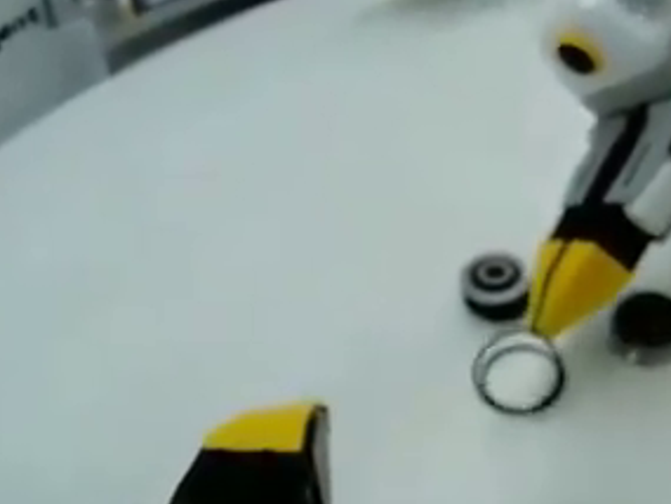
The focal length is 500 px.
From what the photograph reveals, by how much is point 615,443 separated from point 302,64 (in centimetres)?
65.8

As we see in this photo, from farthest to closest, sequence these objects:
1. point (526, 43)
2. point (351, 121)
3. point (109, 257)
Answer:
point (526, 43)
point (351, 121)
point (109, 257)

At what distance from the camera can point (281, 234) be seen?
400 millimetres

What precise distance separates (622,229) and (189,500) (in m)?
0.195

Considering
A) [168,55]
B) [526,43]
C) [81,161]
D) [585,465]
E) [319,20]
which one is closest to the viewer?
[585,465]

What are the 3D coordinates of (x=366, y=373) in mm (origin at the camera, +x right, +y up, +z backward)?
(15, -69, -280)

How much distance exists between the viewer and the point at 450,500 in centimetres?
21.0

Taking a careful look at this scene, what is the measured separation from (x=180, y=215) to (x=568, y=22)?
0.377 meters

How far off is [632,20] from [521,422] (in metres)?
0.202

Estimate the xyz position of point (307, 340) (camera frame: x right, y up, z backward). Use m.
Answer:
(-0.019, -0.054, -0.310)

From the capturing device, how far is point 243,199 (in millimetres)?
454

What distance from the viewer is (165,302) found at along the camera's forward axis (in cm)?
37.4

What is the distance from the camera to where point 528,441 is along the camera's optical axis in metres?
0.219

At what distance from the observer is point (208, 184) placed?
19.52 inches

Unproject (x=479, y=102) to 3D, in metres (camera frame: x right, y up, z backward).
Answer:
(0.146, 0.155, -0.486)

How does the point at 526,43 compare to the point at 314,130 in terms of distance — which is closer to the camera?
the point at 314,130

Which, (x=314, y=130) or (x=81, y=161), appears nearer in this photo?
(x=314, y=130)

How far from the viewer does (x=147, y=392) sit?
1.023ft

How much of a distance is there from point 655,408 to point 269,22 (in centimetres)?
101.8

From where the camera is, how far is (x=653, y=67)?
0.579 ft

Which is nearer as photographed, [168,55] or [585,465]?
[585,465]

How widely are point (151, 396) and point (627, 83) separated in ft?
1.093

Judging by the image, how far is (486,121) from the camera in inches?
17.82
